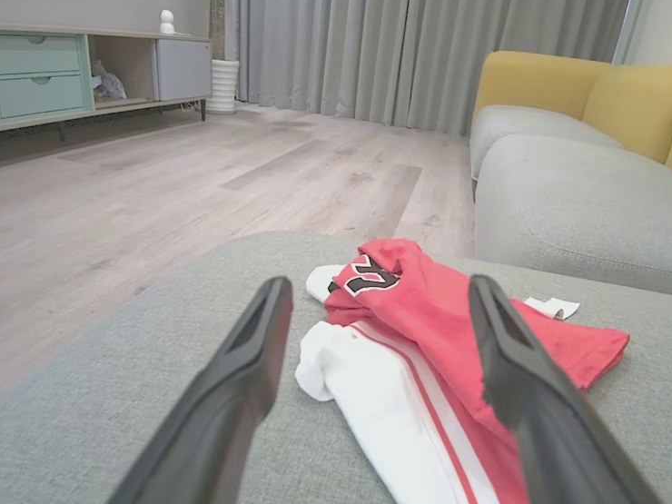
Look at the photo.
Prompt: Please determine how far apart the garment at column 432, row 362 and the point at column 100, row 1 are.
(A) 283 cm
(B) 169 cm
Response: A

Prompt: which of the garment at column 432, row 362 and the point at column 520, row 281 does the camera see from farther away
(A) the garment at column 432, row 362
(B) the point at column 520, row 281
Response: B

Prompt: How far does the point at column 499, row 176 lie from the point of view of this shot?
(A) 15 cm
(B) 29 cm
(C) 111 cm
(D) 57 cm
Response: C

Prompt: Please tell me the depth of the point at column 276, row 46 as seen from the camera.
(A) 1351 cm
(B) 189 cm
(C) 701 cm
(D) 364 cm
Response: D

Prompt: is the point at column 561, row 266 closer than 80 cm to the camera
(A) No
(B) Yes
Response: B

